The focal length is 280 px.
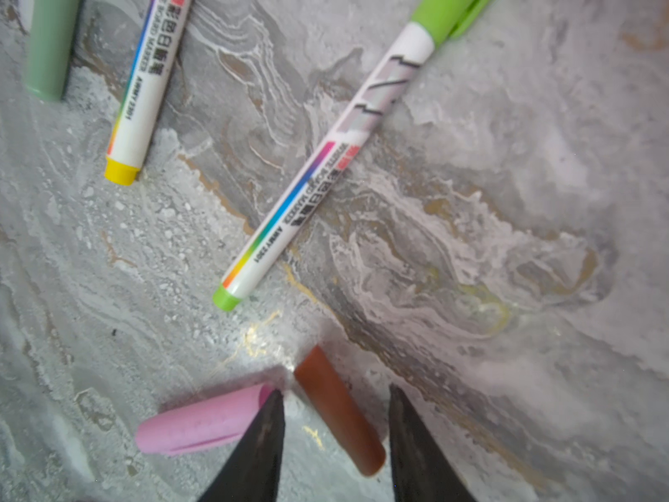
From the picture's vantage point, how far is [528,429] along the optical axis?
0.090 meters

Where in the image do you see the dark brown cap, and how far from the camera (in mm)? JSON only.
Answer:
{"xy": [338, 413], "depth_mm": 93}

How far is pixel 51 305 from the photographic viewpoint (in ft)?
0.413

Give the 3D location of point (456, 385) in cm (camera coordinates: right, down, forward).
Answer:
(4.0, 4.1, 9.3)

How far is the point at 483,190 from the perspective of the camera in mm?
84

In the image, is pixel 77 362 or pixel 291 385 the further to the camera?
pixel 77 362

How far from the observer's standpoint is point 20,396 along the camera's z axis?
0.137 meters

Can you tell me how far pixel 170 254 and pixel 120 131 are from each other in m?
0.043

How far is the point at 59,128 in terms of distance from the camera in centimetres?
11.4

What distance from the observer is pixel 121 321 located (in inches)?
4.67

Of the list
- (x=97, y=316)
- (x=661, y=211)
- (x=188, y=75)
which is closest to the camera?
(x=661, y=211)

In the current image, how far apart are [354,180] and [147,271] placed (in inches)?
3.51

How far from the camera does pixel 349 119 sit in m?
0.080

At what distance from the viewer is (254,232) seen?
0.333 ft

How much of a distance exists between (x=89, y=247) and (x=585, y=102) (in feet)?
0.591

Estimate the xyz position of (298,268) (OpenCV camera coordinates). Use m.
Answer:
(-0.013, 0.006, 0.100)

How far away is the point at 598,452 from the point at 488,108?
0.102m

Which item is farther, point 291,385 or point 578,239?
point 291,385
